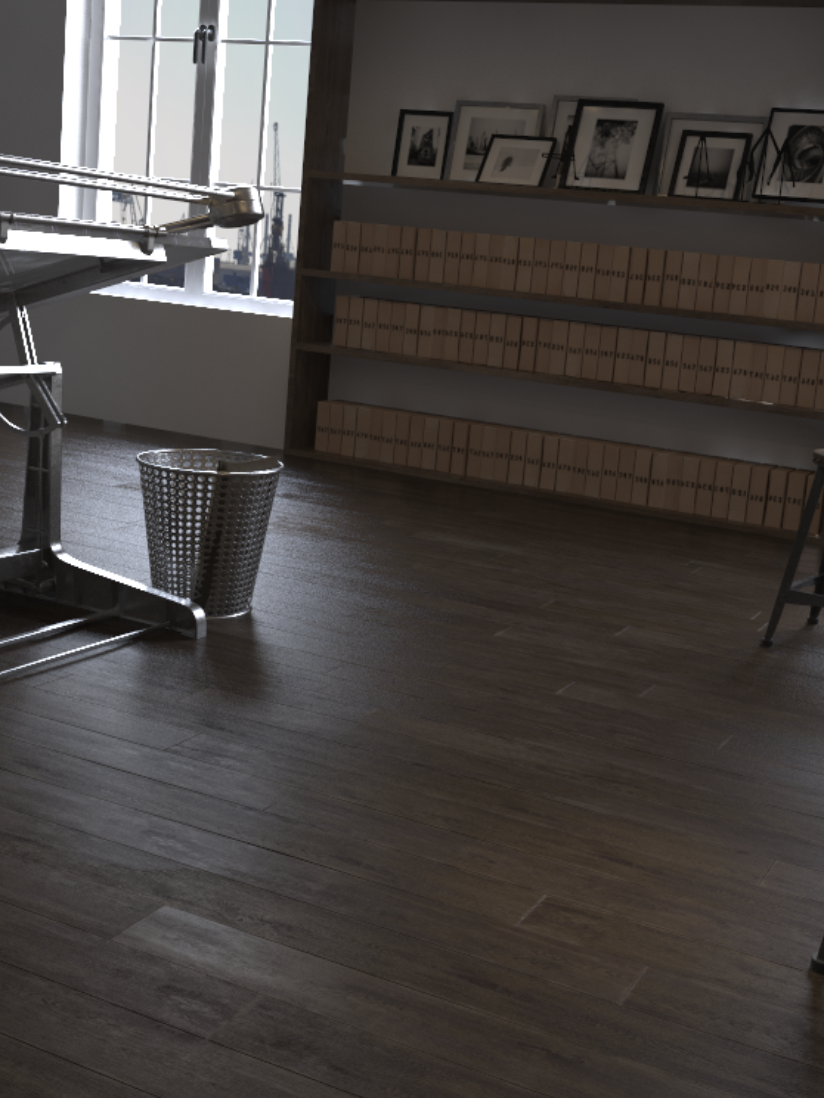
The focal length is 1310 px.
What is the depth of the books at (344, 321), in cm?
585.3
